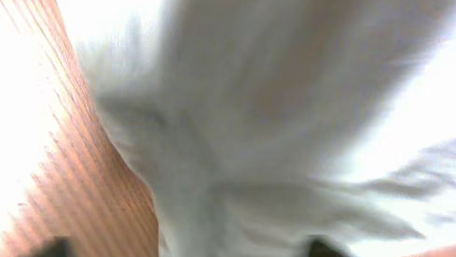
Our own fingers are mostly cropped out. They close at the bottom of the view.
### Determine whether the cloth near (345, 170) is within 60 mm of the end-effector fingertips.
Options: No | Yes
No

